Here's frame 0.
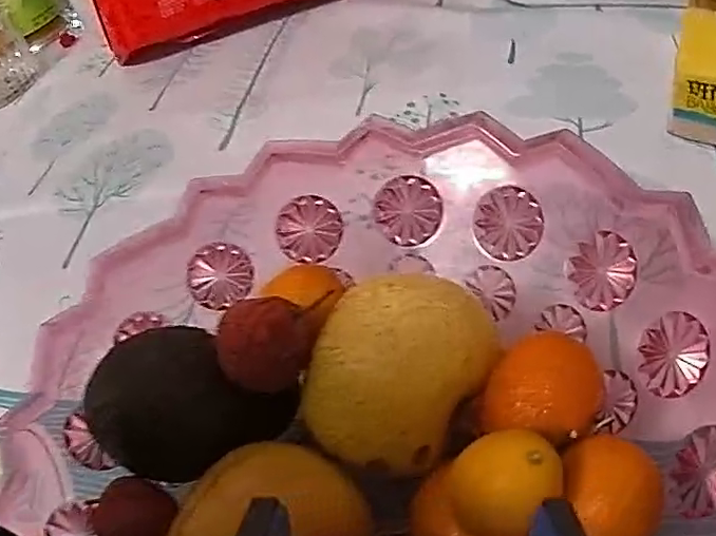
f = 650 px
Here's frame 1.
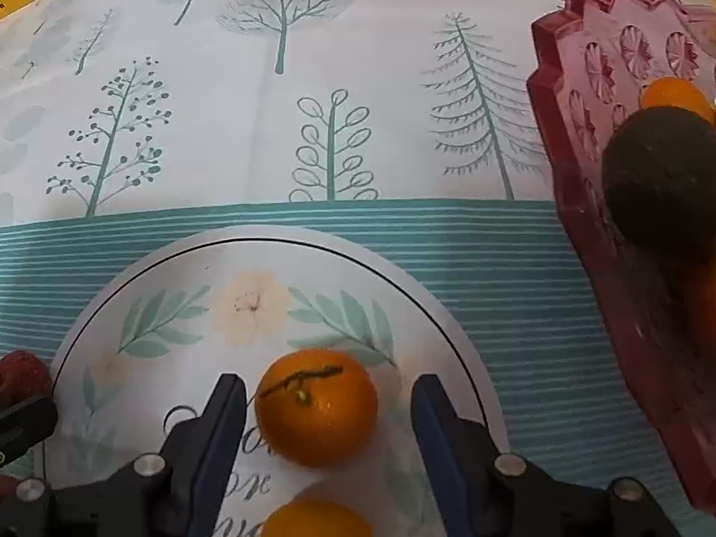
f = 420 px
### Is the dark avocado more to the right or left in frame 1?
Right

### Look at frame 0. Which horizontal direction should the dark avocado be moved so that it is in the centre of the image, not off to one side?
Right

